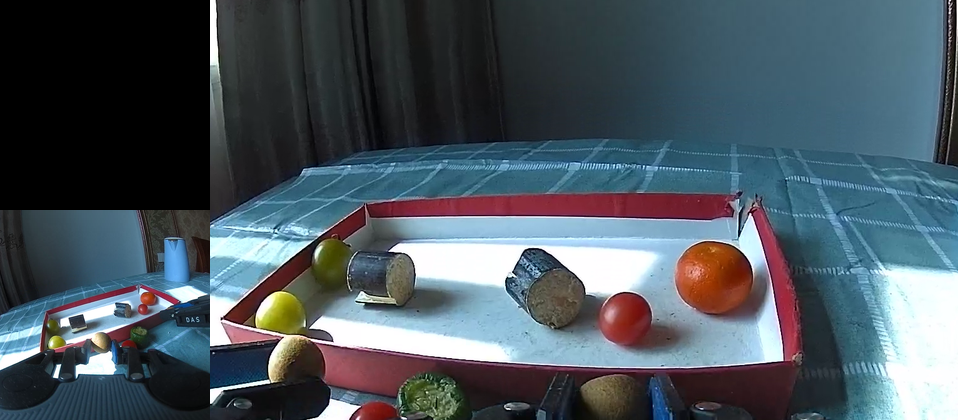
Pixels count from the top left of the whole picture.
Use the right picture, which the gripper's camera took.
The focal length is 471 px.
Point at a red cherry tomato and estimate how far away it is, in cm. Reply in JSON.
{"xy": [625, 318], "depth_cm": 23.1}
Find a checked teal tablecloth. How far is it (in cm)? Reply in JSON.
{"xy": [897, 306], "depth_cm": 24.8}
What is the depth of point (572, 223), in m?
0.349
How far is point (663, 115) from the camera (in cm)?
115.6
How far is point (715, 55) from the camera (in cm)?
102.2
